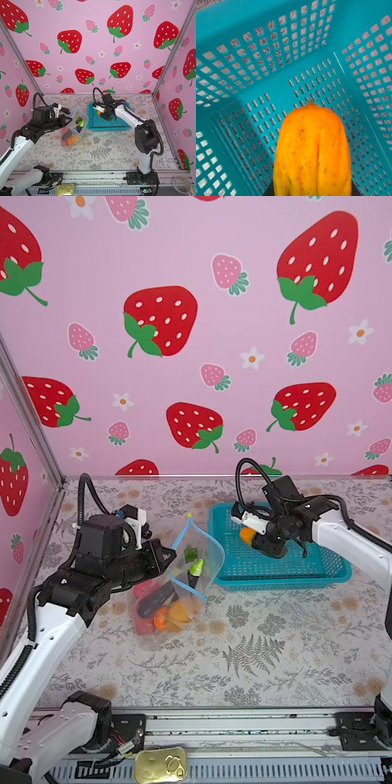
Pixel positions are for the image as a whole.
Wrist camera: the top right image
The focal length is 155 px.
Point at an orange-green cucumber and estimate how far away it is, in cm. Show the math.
Location: (312, 153)
Edges: (273, 171), (351, 170)
Apparent size = sqrt((351 - 273)^2 + (171 - 170)^2) = 78 px
Physical size: about 3.8 cm
Depth = focal length * physical size / apparent size = 155 * 3.8 / 78 = 7.6 cm
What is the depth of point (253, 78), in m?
0.18
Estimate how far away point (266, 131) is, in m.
0.21
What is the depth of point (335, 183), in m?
0.07
